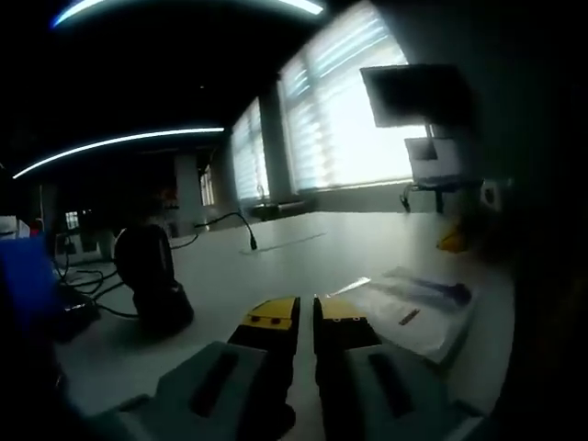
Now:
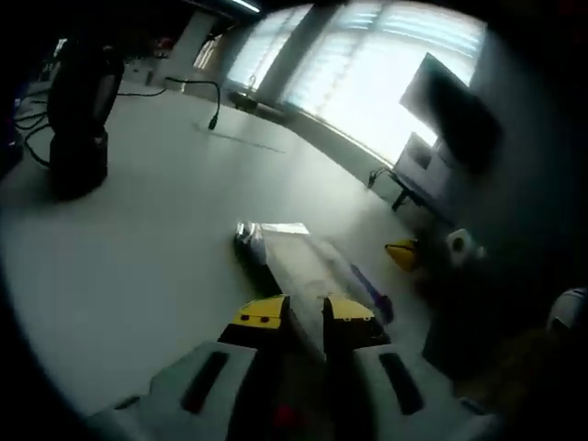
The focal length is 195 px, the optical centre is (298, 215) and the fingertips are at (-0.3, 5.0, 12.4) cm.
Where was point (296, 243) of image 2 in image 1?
[362, 291]
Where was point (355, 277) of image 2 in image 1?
[420, 287]
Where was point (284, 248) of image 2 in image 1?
[354, 299]
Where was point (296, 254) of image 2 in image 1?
[364, 298]
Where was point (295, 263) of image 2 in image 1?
[365, 305]
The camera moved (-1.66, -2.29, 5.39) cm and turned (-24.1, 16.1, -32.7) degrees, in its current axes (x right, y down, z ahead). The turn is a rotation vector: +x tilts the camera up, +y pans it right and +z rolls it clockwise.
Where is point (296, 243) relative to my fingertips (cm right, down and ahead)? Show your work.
Match in image 1: (362, 291)
Lens distortion: too large to triangulate
Depth by eye ~ 21.0 cm
Right of the camera = (x - centre x) * depth / focal length = (296 - 298) * 21.0 / 195 = -0.2 cm
Down from the camera = (y - centre y) * depth / focal length = (243 - 215) * 21.0 / 195 = 3.0 cm
Offset = (right, down, depth) - fingertips = (-0.2, 3.0, 21.0) - (-0.3, 5.0, 12.4) = (0.1, -2.0, 8.6) cm
Would the fingertips close on that exact spot? no
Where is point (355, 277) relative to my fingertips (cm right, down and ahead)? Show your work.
Match in image 1: (420, 287)
Lens distortion: too large to triangulate
Depth by eye ~ 21.7 cm
Right of the camera ~ 6.7 cm
Down from the camera ~ 7.3 cm
Offset = (right, down, depth) - fingertips = (6.7, 7.3, 21.7) - (-0.3, 5.0, 12.4) = (7.0, 2.3, 9.3) cm
Would the fingertips close on that exact spot? no
